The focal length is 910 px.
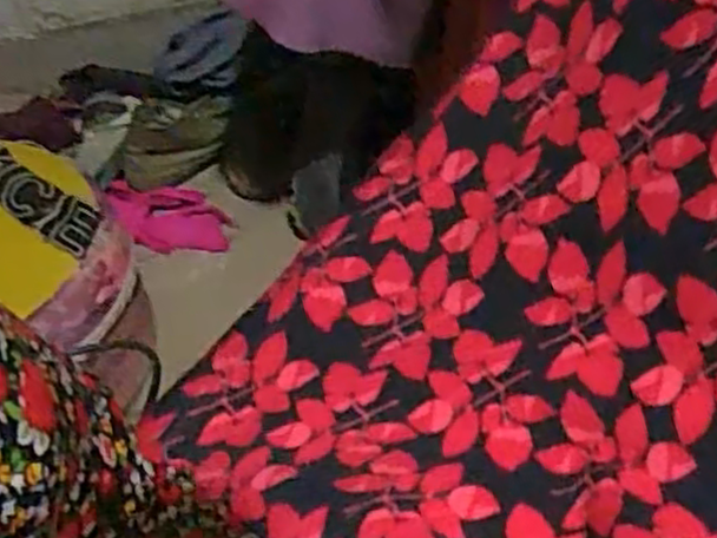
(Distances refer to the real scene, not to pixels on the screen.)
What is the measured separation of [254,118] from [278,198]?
94mm

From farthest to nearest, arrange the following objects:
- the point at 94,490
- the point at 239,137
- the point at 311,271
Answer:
1. the point at 239,137
2. the point at 311,271
3. the point at 94,490

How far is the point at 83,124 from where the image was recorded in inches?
40.27

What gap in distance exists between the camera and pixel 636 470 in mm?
335

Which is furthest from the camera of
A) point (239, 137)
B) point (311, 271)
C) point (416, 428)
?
point (239, 137)

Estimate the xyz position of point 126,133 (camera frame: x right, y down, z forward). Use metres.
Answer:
(-0.260, -0.151, 1.021)

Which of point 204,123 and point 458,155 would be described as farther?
point 204,123

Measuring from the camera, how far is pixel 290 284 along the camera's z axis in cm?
43.5

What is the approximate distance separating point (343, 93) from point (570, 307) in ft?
2.203

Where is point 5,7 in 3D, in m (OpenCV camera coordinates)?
(-0.385, -0.285, 0.994)

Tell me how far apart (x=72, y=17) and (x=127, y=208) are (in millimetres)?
221

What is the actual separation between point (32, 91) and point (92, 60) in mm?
75

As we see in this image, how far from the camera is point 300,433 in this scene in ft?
1.310

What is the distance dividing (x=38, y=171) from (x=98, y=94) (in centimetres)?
21.3

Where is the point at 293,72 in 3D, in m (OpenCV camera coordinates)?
(-0.072, -0.215, 0.992)

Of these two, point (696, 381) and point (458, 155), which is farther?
point (458, 155)

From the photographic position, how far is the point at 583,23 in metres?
0.375

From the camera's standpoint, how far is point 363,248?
432mm

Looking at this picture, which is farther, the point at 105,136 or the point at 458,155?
the point at 105,136

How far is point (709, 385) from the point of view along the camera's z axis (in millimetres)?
316

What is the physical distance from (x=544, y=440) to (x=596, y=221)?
0.090 metres

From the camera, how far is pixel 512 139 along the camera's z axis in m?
0.399

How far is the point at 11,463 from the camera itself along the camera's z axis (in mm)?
249
